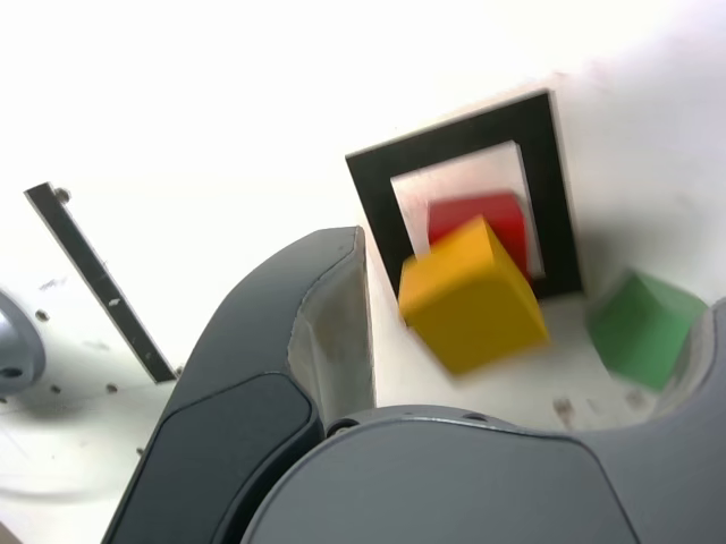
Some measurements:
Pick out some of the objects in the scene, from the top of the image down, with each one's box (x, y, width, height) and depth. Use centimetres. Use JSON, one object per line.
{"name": "black square frame", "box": [346, 91, 236, 208], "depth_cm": 19.7}
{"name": "black metal strip", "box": [25, 182, 151, 201], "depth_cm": 26.3}
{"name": "red cube", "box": [428, 192, 102, 87], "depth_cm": 18.9}
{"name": "yellow cube", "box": [398, 216, 151, 158], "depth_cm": 15.2}
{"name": "green cube", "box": [588, 272, 119, 119], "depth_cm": 20.0}

